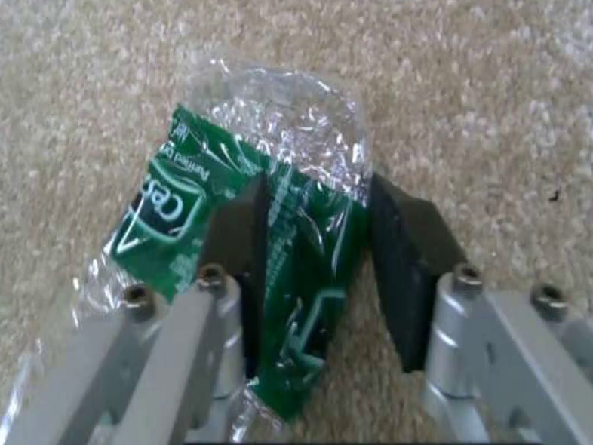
Operator: What's the camera's distance to the surface at (192, 184) in inches? Digits only.
Robot: 5.1
Operator: Checking: how far is the surface at (152, 265) from my camera right now in inches? Digits only.
Robot: 5.0
Operator: Could you estimate how far the surface at (182, 167) is from the camera in inches? Digits only.
Robot: 5.1
